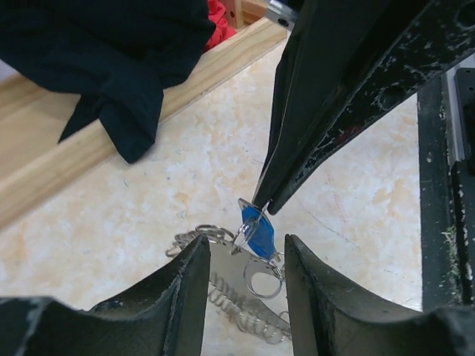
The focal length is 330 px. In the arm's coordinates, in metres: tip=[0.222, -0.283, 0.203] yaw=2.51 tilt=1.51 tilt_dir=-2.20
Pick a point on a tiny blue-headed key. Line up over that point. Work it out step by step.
Tiny blue-headed key: pixel (259, 232)
Spot straight below the gripper: (280, 344)
Gap right in the picture ≈ 0.003 m
Gap up in the picture ≈ 0.017 m
Picture right, in the arm's axes = (cos(yaw), sin(yaw)) = (cos(2.51), sin(2.51)) = (-0.807, 0.590)
Picture up, in the arm's axes = (-sin(yaw), cos(yaw)) = (-0.590, -0.807)
Move = gap right × picture right + gap up × picture up = 0.003 × (-0.807, 0.590) + 0.017 × (-0.590, -0.807) = (-0.012, -0.012) m
New position = tip + move = (0.222, -0.283) + (-0.012, -0.012) = (0.210, -0.295) m
Length of the move = √((-0.012)² + (-0.012)²) = 0.017 m
Lined up already (within 0.02 m)? 0.017 < 0.02, so yes
